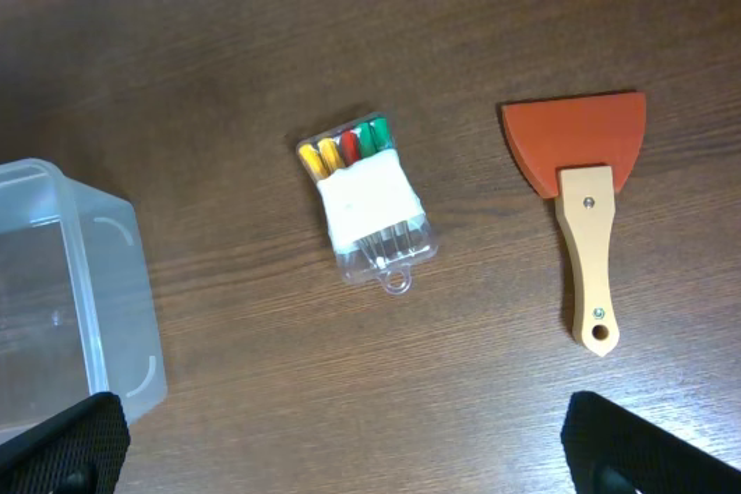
Operator: A person stands in front of the camera, facing it. Which of their hands, right or left, is nearer to the wooden-handled orange scraper?
Robot: left
Operator: Suppose a robot must pull the wooden-handled orange scraper, not push it, so it lines up with the image centre. Which side of the wooden-handled orange scraper should the gripper hold, left or right?
Robot: left
Operator: If the wooden handle slid straight away from the gripper, which way would it move across this image, right or left?
Robot: right
